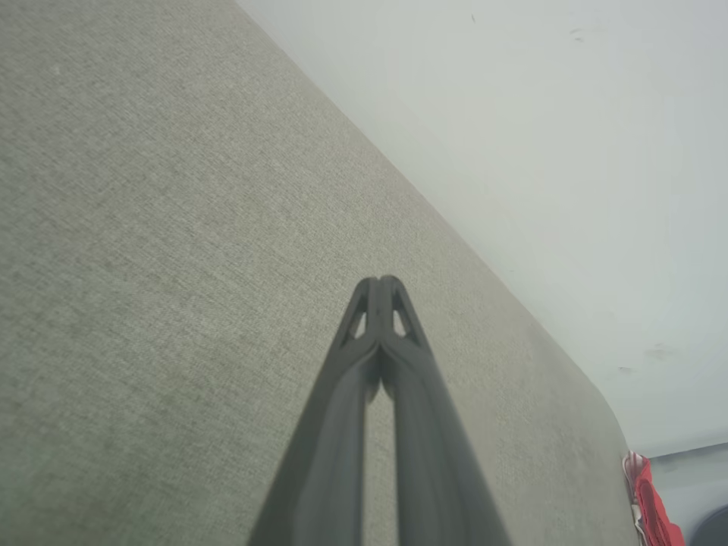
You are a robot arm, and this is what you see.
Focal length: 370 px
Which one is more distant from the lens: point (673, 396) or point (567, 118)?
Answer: point (673, 396)
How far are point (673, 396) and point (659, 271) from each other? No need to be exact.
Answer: 18in
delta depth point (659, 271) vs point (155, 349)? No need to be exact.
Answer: 20in
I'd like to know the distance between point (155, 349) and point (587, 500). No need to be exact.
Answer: 17in
